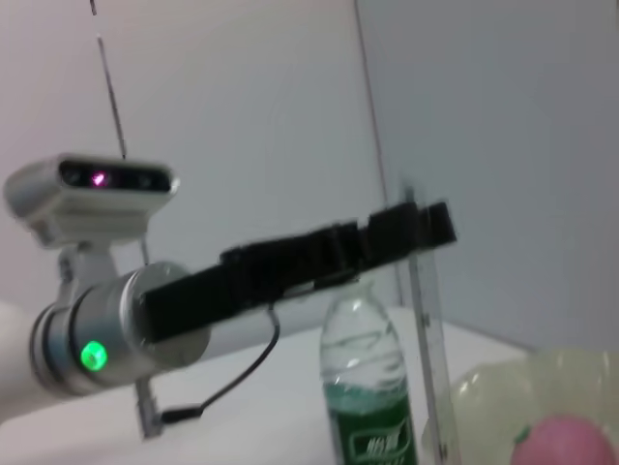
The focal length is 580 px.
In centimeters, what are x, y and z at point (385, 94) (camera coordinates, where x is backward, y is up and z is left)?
(-81.1, 19.3, -9.6)

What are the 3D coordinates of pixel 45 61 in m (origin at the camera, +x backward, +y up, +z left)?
(-0.725, 0.212, 0.330)

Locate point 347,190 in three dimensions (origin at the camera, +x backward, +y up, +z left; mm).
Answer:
(-854, 64, -47)

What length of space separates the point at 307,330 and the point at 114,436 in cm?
31.8

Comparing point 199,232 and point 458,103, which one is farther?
point 199,232

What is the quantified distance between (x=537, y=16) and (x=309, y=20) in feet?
1.185

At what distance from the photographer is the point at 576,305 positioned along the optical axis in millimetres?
576

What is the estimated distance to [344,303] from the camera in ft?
1.298

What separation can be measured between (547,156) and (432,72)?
19.8 cm

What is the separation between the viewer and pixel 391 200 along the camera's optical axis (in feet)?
2.809

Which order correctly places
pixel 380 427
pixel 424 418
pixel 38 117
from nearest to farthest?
pixel 380 427, pixel 424 418, pixel 38 117

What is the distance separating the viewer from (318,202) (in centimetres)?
84.2

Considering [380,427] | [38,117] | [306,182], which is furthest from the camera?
[306,182]

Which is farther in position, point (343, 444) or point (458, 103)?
point (458, 103)

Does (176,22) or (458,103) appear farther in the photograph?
(176,22)

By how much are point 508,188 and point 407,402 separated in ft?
1.033

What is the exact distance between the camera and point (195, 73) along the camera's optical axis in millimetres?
784

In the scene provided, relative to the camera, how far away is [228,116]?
798mm

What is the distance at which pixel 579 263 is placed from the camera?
56.3 centimetres

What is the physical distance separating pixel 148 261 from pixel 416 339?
14.50 inches

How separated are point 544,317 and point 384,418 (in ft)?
1.002

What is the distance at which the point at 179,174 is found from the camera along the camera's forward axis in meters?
0.782

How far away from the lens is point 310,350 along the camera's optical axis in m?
0.769
